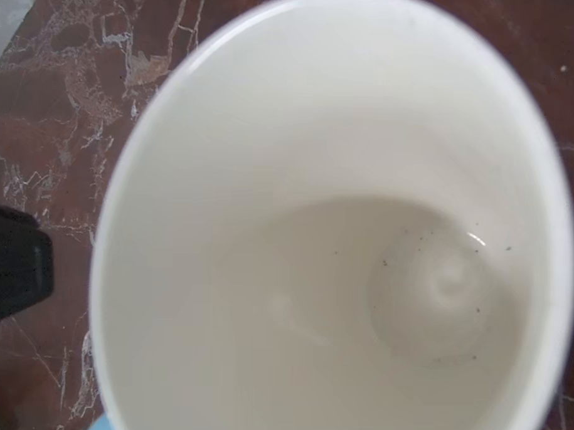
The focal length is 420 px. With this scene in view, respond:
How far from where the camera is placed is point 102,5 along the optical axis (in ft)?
0.998

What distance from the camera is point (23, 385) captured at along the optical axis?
0.280 metres

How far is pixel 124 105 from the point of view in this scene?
27.4 centimetres

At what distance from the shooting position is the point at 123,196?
88 mm

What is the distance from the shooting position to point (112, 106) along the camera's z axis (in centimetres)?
28.0

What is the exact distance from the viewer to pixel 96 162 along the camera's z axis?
279 mm

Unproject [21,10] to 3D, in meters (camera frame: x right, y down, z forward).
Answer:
(-0.214, -0.155, 0.415)

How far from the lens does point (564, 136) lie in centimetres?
13.6

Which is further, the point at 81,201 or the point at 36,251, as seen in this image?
the point at 81,201

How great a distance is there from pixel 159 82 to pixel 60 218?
10.2 centimetres

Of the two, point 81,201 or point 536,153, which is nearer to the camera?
point 536,153

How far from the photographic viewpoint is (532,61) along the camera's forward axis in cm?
14.8

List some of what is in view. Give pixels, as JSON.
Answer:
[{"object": "blue mug", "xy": [325, 288]}]

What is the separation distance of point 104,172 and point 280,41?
22.2 cm

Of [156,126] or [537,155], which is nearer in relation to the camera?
[537,155]

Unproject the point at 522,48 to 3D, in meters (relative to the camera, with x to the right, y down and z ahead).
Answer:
(0.087, -0.057, 0.151)

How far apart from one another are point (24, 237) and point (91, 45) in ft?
0.753

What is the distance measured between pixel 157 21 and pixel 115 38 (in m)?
0.036
